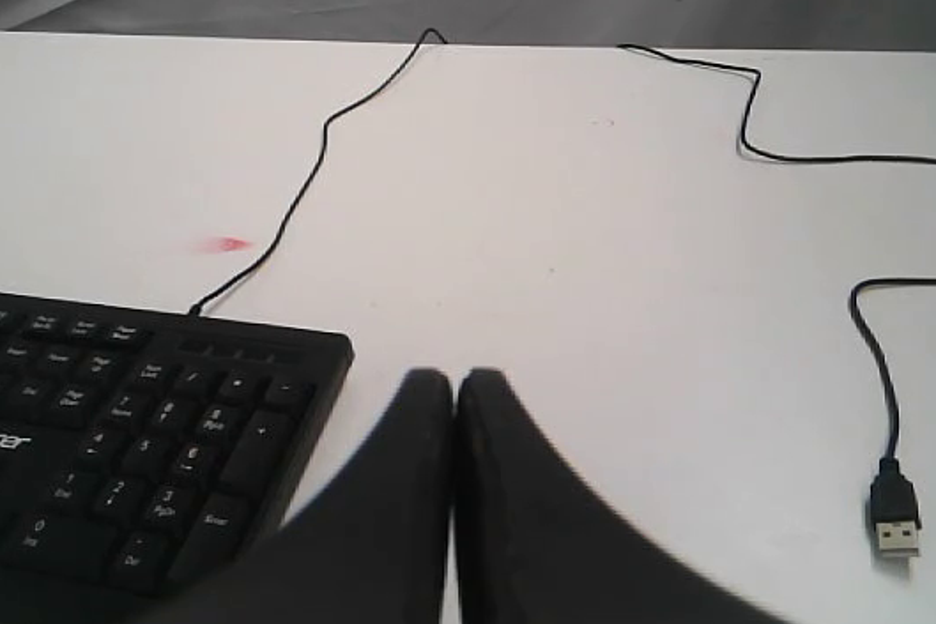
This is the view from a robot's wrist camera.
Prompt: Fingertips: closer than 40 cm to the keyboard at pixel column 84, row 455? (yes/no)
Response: yes

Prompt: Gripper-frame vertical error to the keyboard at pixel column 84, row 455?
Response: 11.3 cm down

